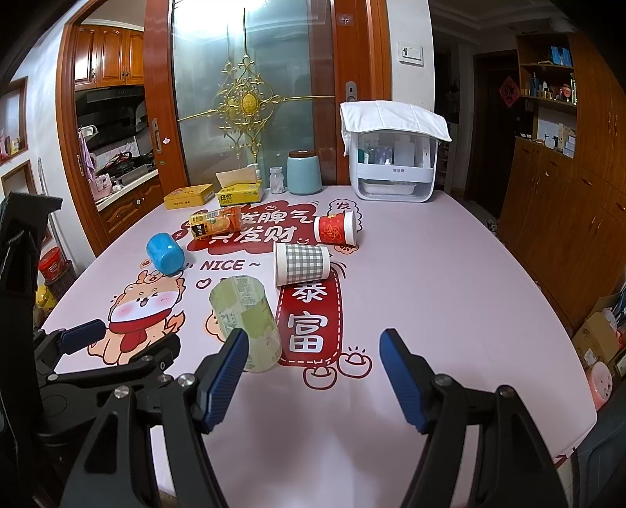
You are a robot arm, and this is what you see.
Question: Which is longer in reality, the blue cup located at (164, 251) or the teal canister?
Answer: the teal canister

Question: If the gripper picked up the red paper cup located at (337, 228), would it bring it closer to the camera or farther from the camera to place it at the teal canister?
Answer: farther

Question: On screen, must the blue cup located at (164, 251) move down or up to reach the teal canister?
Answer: up

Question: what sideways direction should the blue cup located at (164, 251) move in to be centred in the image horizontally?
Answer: right

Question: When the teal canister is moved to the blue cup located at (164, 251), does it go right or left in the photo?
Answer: left

